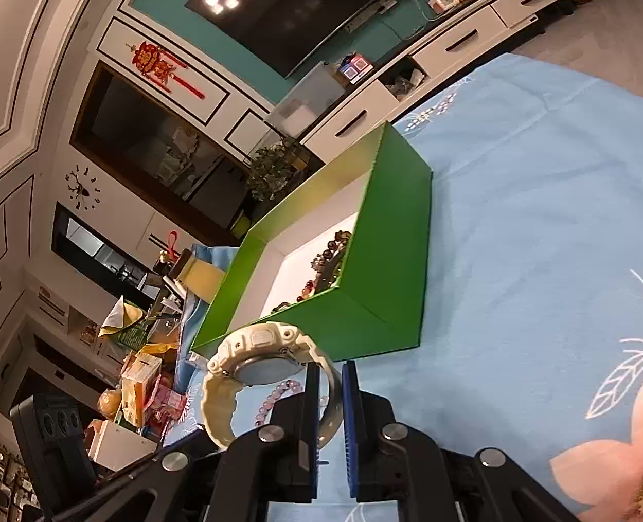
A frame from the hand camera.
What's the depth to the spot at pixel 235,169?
390.4 cm.
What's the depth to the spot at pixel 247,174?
231.8 cm.
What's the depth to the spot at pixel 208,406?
12.3 cm.
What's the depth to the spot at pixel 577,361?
10.5 cm.
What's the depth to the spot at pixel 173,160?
394.1 cm.
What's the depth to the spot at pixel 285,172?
207.3 cm.
